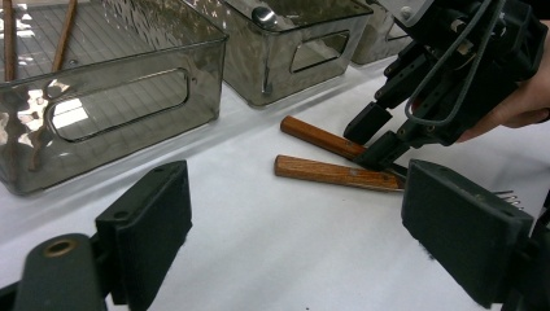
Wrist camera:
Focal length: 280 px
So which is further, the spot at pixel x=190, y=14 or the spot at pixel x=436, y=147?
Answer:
spot at pixel x=436, y=147
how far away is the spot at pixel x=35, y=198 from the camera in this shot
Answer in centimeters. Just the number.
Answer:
17.1
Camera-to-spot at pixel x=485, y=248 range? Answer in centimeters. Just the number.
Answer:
6.6
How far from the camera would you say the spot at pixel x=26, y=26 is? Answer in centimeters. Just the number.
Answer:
28.1
